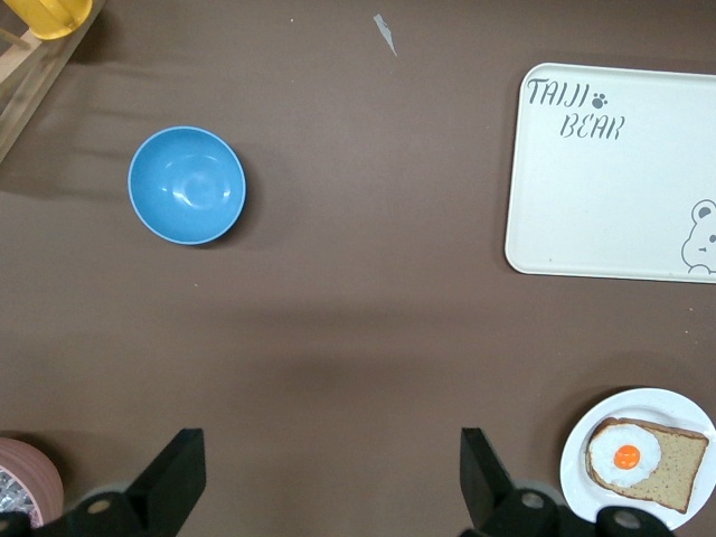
Q1. how about the spot at column 663, row 354, is it farther than 100 centimetres from the camera
Return a boolean.
A1. False

Q2. i need the depth for the spot at column 159, row 133
In centimetres, please. Round it. Spell it out.
A2. Forty-nine centimetres.

Q3. Tell me the distance between the spot at column 687, row 252 and the spot at column 363, row 440. In centimetres, please. Round it. Spell it out.
A3. Fifty-one centimetres.

Q4. What's the distance to the spot at column 255, row 421 from the camera position in centimetres? Round it. Spell it out.
A4. Fifty-nine centimetres.

Q5. How far does the spot at column 363, row 440 lie from the point of view of this shot in centimetres? Round it. Spell it out.
A5. Sixty centimetres.

Q6. If I'm looking through this camera, how far away is the spot at column 540, row 345 in centimetres? Round it. Spell it out.
A6. Fifty-nine centimetres.

Q7. Work out how far the spot at column 687, row 252 is from the camera's viewpoint. In centimetres, please. Round it. Spell it out.
A7. Fifty-eight centimetres.

Q8. What's the depth of the spot at column 416, row 349 in this frame in centimetres? Round it. Spell it out.
A8. Fifty-eight centimetres.

